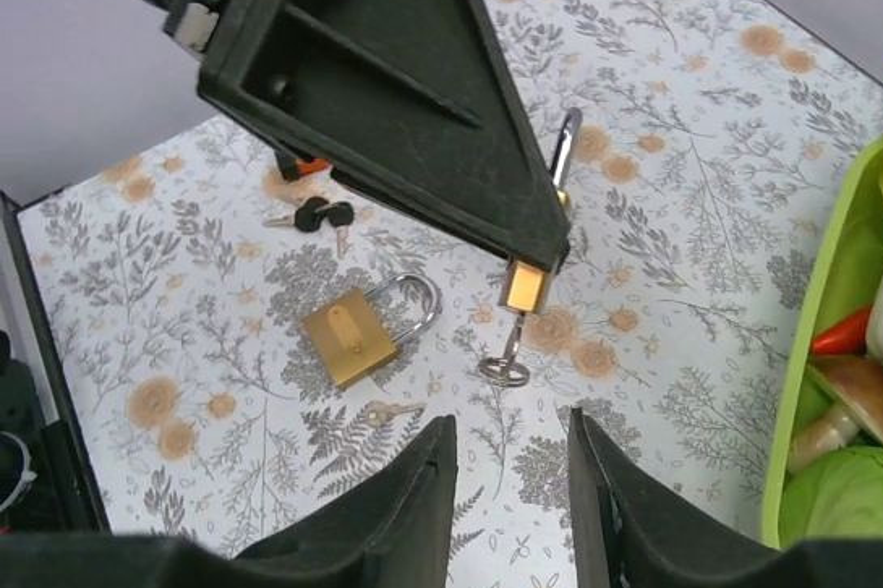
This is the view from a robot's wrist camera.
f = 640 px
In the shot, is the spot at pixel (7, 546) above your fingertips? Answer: no
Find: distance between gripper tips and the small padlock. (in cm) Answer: 33.7
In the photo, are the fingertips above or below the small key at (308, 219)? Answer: below
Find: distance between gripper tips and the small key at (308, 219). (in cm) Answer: 43.7
